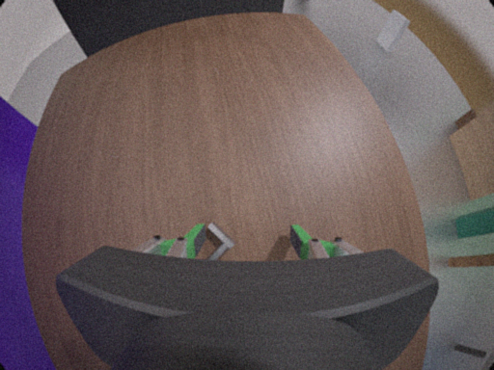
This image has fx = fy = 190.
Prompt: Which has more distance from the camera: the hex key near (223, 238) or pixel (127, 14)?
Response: pixel (127, 14)

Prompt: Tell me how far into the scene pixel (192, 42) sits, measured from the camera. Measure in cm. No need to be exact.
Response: 21 centimeters

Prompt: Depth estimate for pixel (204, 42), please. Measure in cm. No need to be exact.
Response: 21 centimeters

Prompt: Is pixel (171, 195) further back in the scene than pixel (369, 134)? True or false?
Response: false

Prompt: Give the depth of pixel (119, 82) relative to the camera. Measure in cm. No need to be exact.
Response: 19 centimeters

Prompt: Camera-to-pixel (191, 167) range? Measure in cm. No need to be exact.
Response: 16 centimeters

